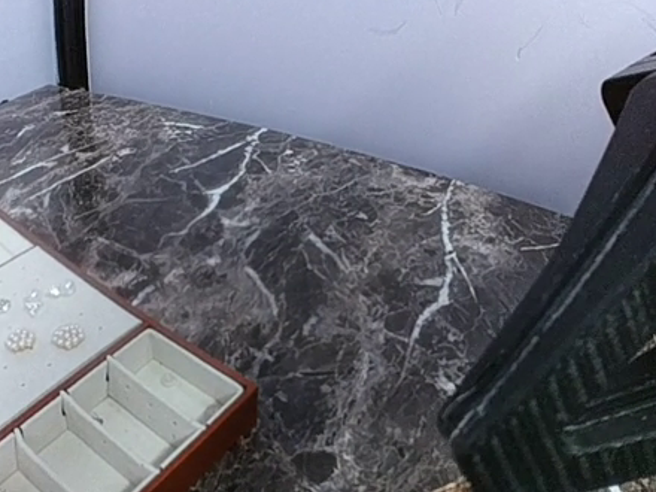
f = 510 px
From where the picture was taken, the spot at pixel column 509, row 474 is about 0.067 m away.
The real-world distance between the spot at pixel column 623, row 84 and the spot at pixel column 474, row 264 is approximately 0.226 m.
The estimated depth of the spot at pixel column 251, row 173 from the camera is 0.383 m.
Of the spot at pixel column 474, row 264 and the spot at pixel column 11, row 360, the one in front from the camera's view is the spot at pixel column 11, row 360.
